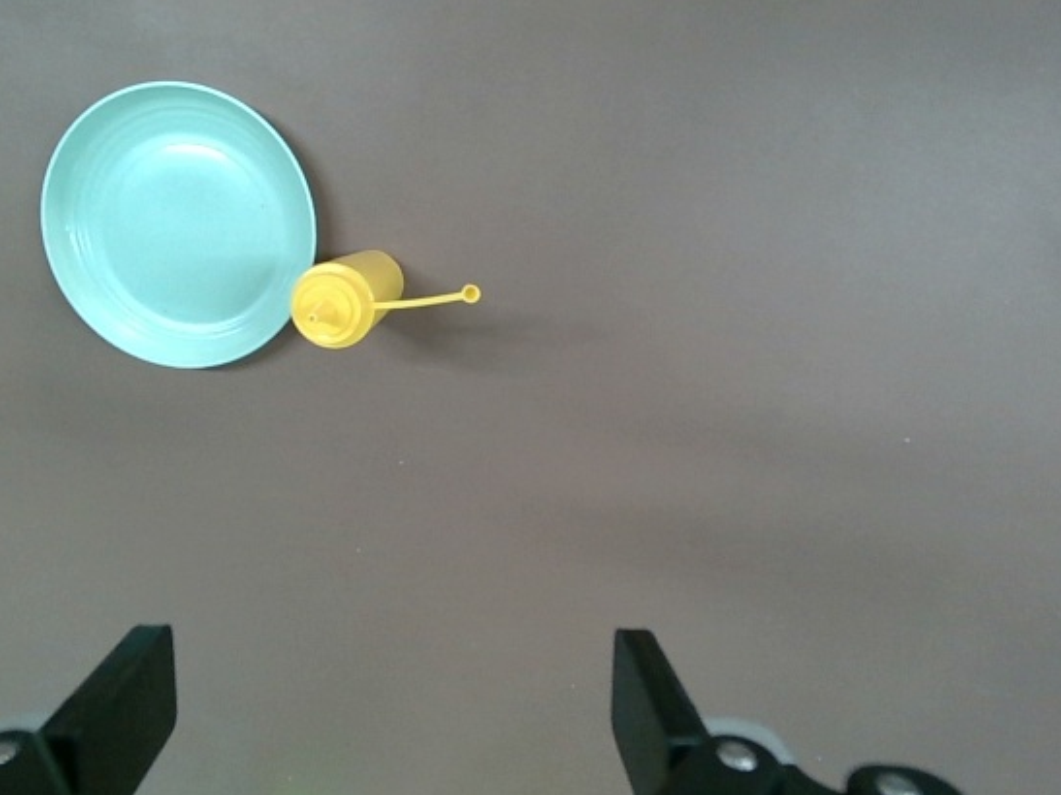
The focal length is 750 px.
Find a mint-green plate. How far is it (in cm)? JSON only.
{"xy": [177, 204], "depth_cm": 54.2}
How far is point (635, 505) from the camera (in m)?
0.58
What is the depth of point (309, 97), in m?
0.53
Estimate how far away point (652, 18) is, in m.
0.50
